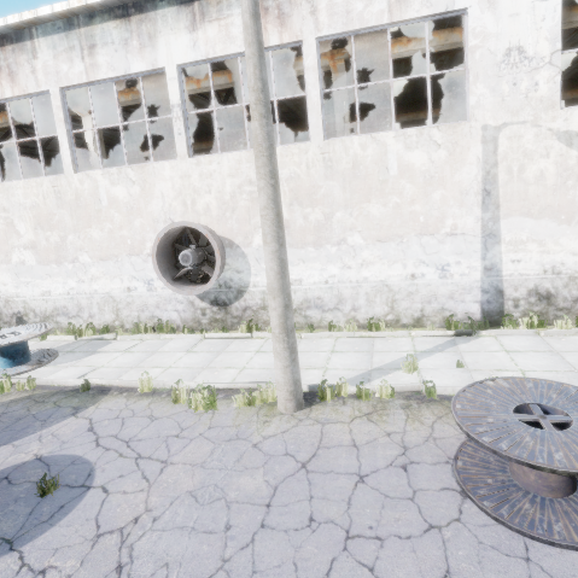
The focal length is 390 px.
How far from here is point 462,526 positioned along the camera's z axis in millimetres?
4507

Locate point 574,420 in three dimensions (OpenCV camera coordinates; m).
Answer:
(3.45, 1.57, 4.70)

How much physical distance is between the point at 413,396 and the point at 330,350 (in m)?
2.93

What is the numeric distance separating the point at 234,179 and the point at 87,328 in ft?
22.7

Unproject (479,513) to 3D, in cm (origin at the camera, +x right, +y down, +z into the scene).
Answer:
(223, 260, 465)

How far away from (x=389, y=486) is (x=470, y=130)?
8.42 metres

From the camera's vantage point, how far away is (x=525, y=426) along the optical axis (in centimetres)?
469

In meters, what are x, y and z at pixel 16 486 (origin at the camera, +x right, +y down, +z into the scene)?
(-4.04, 2.91, 6.05)

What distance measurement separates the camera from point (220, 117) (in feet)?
84.0

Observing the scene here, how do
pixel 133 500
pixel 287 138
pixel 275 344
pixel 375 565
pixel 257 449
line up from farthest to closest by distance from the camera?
pixel 287 138 > pixel 275 344 > pixel 257 449 > pixel 133 500 > pixel 375 565

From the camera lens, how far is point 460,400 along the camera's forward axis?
5.37 metres

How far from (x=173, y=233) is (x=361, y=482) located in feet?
29.9

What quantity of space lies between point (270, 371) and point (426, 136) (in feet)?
23.1

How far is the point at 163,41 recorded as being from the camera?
10701 millimetres

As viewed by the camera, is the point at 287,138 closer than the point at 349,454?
No

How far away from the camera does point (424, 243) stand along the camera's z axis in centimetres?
1029

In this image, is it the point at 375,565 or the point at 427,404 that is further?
the point at 427,404

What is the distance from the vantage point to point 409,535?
14.7 feet

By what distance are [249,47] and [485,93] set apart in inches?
251

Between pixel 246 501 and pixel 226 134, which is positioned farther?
pixel 226 134

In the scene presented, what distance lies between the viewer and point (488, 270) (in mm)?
10056

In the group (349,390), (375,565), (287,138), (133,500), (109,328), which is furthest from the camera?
(287,138)

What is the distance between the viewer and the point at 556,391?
210 inches
